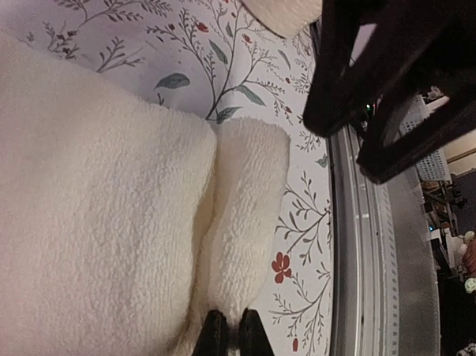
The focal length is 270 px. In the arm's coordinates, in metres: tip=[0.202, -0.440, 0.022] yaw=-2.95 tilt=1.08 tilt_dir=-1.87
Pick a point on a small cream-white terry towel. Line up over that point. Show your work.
Small cream-white terry towel: at (129, 216)
Going straight down, the gripper lands at: (203, 318)
Gap right in the picture ≈ -0.042 m
Gap up in the picture ≈ 0.034 m
Picture right, in the arm's axes = (cos(yaw), sin(yaw)) = (cos(-2.95), sin(-2.95)) = (-0.982, -0.190)
Picture up, in the arm's axes = (-sin(yaw), cos(yaw)) = (0.190, -0.982)
Move = gap right × picture right + gap up × picture up = -0.042 × (-0.982, -0.190) + 0.034 × (0.190, -0.982) = (0.048, -0.025) m
New position = tip + move = (0.202, -0.440) + (0.048, -0.025) = (0.250, -0.465) m
Distance to move = √(0.048² + (-0.025)²) = 0.054 m
Lined up before the move (within 0.02 m)? 0.054 ≥ 0.02, so no
